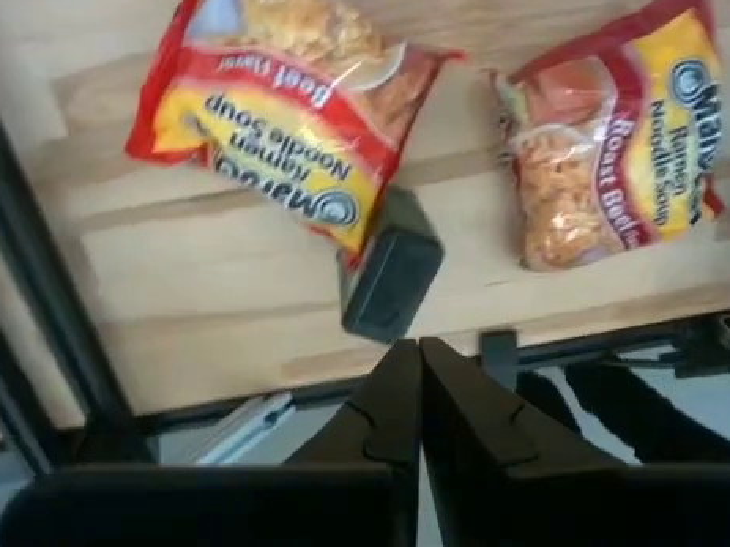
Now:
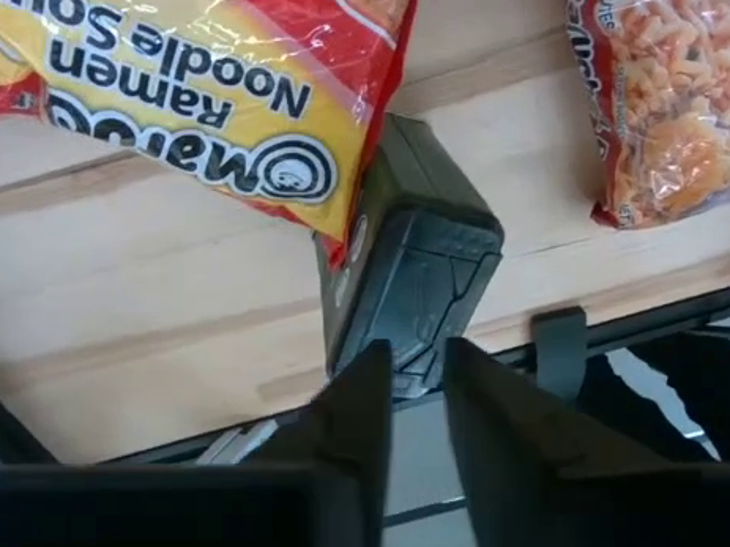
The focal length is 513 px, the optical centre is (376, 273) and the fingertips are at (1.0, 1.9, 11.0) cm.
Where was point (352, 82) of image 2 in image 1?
[373, 165]
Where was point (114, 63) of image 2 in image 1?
[258, 145]
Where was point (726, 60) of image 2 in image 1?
[577, 175]
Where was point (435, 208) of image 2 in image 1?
[408, 232]
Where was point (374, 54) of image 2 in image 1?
[386, 152]
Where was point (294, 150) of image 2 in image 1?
[338, 197]
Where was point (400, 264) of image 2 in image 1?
[384, 266]
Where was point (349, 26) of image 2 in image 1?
[374, 137]
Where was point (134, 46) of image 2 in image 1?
[270, 138]
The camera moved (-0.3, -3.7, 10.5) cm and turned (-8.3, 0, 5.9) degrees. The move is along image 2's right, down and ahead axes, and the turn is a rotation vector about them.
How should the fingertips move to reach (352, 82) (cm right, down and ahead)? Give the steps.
In image 1: (373, 165)
Lens distortion: small
Without the rotation = (373, 165) rotated by (8.3, 0, -5.9) degrees = (357, 85)
Disparity in x = 357 - 352 = 5 px, too small to triangulate
Depth by eye ≈ 12.4 cm
Right of the camera = (x - centre x) · depth / focal length = (352 - 376) · 12.4 / 513 = -0.6 cm
Down from the camera = (y - centre y) · depth / focal length = (82 - 273) · 12.4 / 513 = -4.6 cm
Offset = (right, down, depth) - fingertips = (-0.6, -4.6, 12.4) - (1.0, 1.9, 11.0) = (-1.6, -6.5, 1.4) cm
Would closing now pinch that exact spot? no
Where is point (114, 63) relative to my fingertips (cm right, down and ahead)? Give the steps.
In image 1: (258, 145)
Lens distortion: small
Without the rotation = (258, 145) rotated by (8.3, 0, -5.9) degrees = (235, 76)
Disparity in x = 235 - 114 = 121 px
Pixels from centre = 235 - 376 = -141 px
Depth = (focal length · move right - pixels from centre · move ahead) / disparity = (513 · (-0.3) - (-141) · 10.5) / 121 = (-153.9 - (-1480.5)) / 121 = 1326.6 / 121 = 11.0 cm
Right of the camera = (x - centre x) · depth / focal length = (114 - 376) · 11.0 / 513 = -5.6 cm
Down from the camera = (y - centre y) · depth / focal length = (63 - 273) · 11.0 / 513 = -4.5 cm
Offset = (right, down, depth) - fingertips = (-5.6, -4.5, 11.0) - (1.0, 1.9, 11.0) = (-6.6, -6.4, 0.0) cm
Would closing now pinch that exact spot? no
